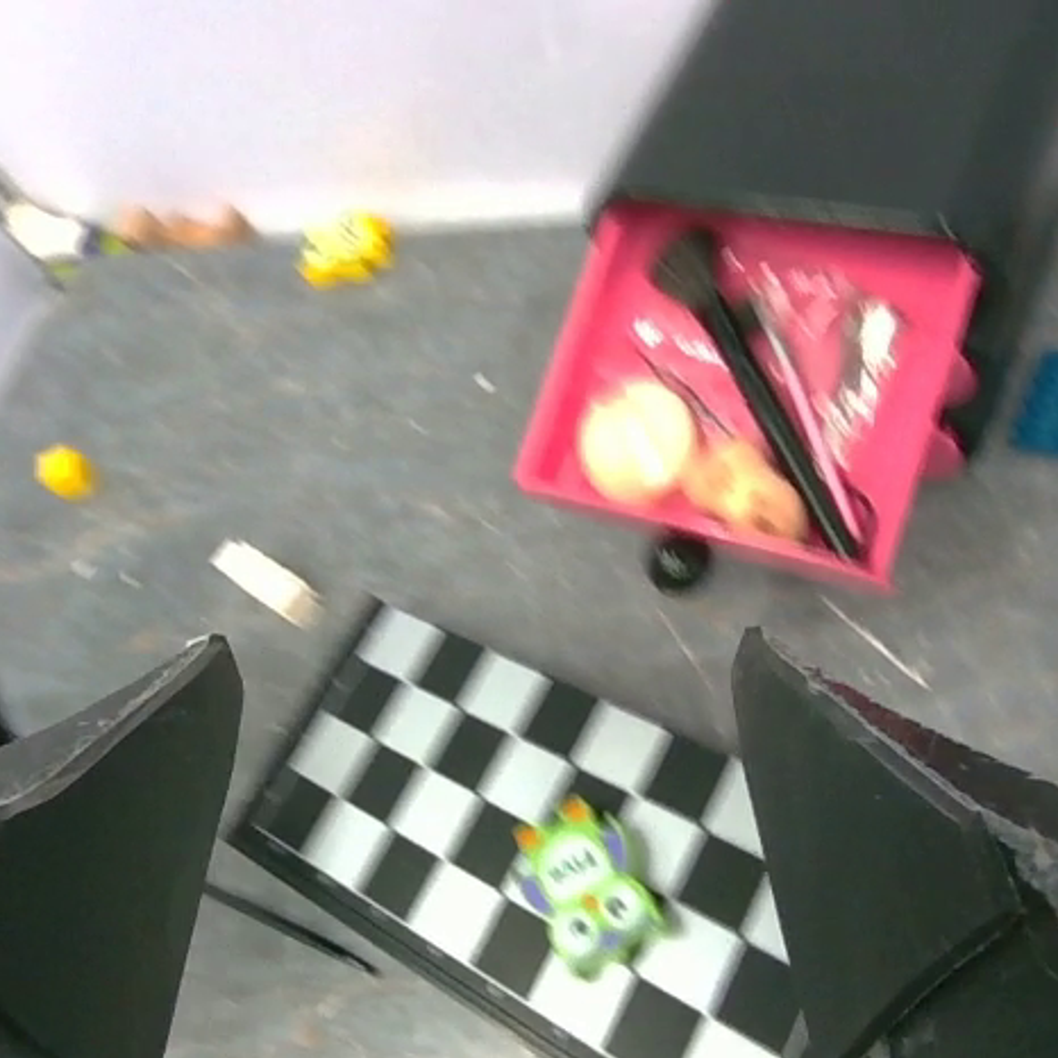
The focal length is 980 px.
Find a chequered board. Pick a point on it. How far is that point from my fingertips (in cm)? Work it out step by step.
Where the fingertips would meet: at (484, 658), depth ≈ 15.0 cm
Chequered board: at (441, 748), depth ≈ 51.6 cm
Forward = object depth - fingertip depth = 51.6 - 15.0 = 36.6 cm
Right of the fingertips ≈ -2.6 cm
Down from the fingertips ≈ 8.8 cm
Distance = √(forward² + right² + down²) = √(36.6² + (-2.6)² + 8.8²) = 37.7 cm
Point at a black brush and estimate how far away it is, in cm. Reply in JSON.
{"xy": [682, 271], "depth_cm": 47.9}
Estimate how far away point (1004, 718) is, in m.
0.47
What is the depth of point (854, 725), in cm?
10.4
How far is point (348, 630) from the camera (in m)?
0.62
